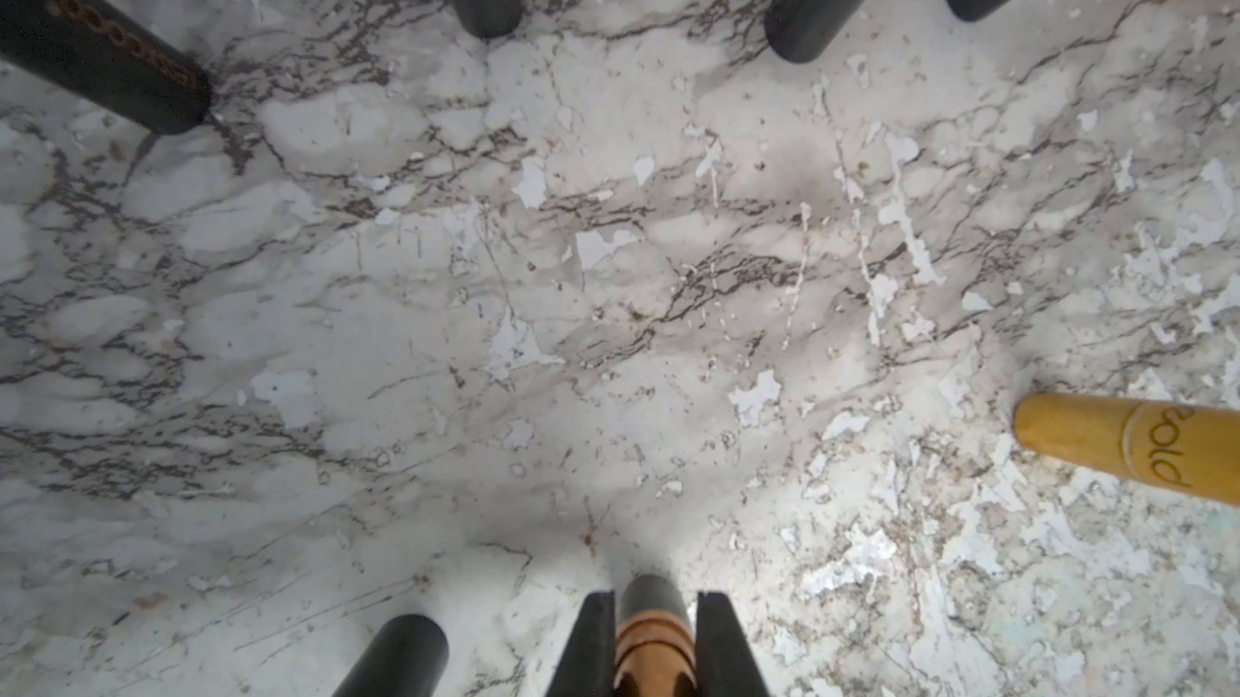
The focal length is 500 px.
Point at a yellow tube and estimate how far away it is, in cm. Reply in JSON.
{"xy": [1083, 428], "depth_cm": 13.0}
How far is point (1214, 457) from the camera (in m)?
0.103
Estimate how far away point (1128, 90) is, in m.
0.155
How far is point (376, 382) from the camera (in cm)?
13.2
